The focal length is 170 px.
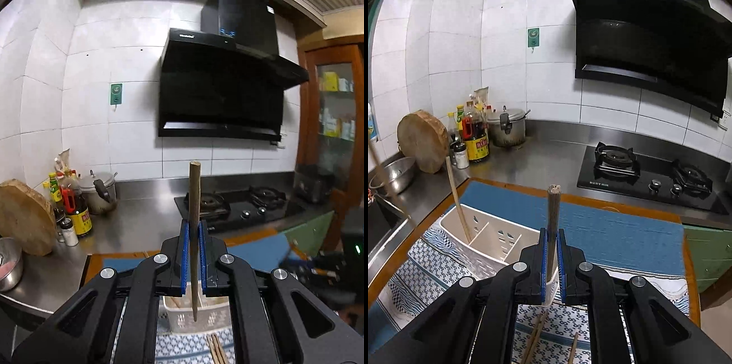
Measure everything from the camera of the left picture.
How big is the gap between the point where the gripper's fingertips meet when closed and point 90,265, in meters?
0.560

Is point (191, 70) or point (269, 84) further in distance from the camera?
point (269, 84)

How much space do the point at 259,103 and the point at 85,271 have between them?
4.280 feet

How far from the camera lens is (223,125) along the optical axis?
3.354 ft

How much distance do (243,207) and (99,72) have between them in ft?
3.920

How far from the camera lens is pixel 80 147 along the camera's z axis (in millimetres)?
919

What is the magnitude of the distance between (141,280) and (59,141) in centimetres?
110.4

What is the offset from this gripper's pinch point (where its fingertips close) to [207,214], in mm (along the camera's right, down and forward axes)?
(122, 133, 737)

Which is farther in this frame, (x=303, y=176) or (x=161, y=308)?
(x=303, y=176)

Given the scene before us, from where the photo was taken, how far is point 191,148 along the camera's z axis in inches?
42.55

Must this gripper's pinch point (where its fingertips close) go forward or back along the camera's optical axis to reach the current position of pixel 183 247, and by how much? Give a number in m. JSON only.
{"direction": "back", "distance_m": 0.041}

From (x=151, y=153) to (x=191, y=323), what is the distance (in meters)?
0.922

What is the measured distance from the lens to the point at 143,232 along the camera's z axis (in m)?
0.731

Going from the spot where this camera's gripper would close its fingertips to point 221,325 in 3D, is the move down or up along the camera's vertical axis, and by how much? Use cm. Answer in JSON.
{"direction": "down", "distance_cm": 29.4}

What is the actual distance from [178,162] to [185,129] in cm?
22.6

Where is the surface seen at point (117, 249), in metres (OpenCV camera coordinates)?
(-0.255, 0.261, 0.608)

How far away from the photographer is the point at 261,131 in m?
1.086

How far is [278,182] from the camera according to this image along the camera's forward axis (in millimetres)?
1290

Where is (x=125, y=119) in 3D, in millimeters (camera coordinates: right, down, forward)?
(-339, -366, 935)

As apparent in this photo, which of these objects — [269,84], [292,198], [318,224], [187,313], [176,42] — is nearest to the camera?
[187,313]

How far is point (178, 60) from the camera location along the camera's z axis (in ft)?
2.359

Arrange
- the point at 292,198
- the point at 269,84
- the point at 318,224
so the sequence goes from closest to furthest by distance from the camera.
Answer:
1. the point at 318,224
2. the point at 269,84
3. the point at 292,198

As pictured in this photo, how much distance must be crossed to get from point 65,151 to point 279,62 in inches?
52.18

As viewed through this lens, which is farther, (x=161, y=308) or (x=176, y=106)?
(x=176, y=106)

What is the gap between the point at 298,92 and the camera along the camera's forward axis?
111.1 cm

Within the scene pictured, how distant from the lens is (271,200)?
3.241 ft

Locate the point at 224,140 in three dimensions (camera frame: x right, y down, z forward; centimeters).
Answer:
(28.4, -28.3, 110.9)
